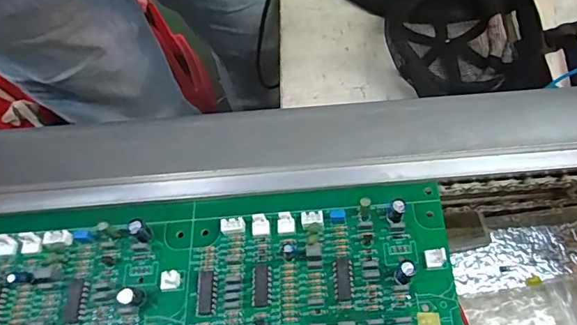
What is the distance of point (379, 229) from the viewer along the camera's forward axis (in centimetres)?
22.3

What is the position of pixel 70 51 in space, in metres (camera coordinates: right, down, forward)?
(-0.220, -0.114, 0.510)

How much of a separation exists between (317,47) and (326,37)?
18mm

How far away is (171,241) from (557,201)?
0.689 feet

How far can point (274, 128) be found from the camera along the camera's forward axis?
0.242m

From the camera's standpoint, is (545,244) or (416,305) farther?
(545,244)

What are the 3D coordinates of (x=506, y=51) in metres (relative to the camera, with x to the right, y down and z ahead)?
(0.267, -0.136, 0.537)

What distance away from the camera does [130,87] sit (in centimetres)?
62.3

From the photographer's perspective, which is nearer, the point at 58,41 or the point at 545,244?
the point at 545,244

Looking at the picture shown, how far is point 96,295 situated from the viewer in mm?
228

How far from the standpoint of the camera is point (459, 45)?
54.6 centimetres

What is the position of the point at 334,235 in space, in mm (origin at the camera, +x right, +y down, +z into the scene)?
(23, 35, 225)

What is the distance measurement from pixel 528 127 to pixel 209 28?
557mm

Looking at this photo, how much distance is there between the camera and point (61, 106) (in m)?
0.610

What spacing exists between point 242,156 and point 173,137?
39mm

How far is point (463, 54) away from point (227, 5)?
312 mm

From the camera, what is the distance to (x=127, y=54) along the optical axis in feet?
1.890

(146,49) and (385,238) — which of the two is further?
(146,49)

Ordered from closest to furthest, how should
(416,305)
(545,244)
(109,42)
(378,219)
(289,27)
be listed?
(416,305) < (378,219) < (545,244) < (109,42) < (289,27)

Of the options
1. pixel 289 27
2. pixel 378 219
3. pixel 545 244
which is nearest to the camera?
pixel 378 219

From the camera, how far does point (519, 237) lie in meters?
0.295

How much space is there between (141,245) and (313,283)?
0.086 m

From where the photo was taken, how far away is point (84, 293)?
0.751 ft
